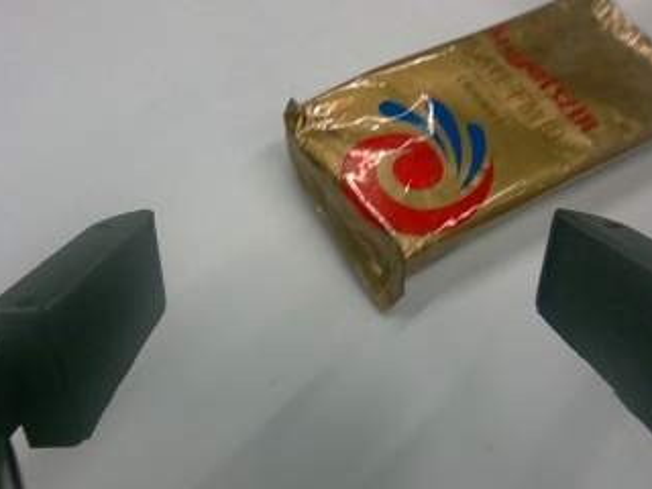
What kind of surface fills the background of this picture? It is a plain, smooth, whitish surface.
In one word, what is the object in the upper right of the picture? Packet
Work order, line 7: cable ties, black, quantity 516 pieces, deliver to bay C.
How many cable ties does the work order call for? 516 pieces
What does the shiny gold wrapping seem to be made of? It seems to be made of thin foil or glossy plastic film.
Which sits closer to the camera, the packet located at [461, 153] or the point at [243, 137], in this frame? The packet located at [461, 153].
